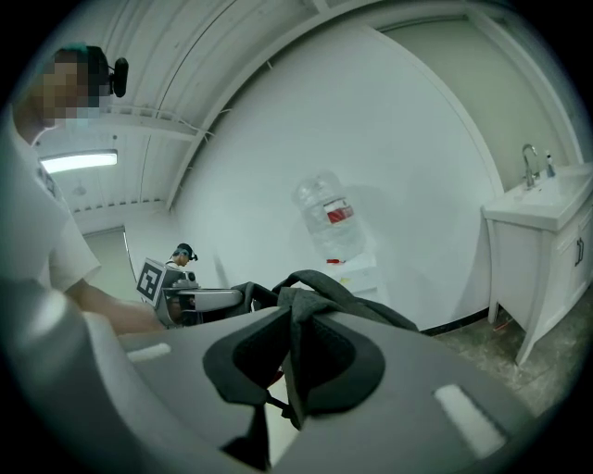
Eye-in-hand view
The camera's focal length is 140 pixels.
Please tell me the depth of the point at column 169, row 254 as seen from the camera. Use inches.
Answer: 85.9 in
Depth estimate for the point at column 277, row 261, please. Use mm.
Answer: 1182 mm
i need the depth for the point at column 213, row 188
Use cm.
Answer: 148.4 cm
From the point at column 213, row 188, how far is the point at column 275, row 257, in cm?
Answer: 115.5 cm
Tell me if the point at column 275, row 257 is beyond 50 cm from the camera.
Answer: Yes
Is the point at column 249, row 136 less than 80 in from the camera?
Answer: Yes
